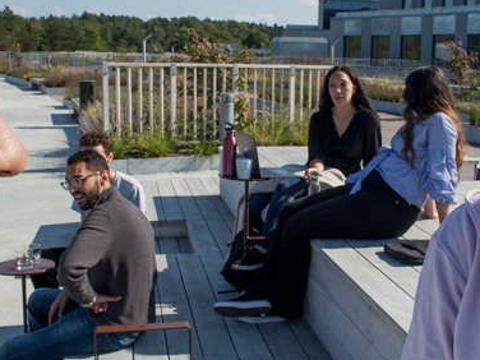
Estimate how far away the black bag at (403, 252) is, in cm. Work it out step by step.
Endpoints: (383, 248), (428, 248)
True size ≈ 26.4 cm
Size in pixels = 428 − 383 = 45 px
Focal length ≈ 680 px
Depth = focal length × true size ÷ size in pixels = 680 × 26.4 ÷ 45 = 398.9 cm
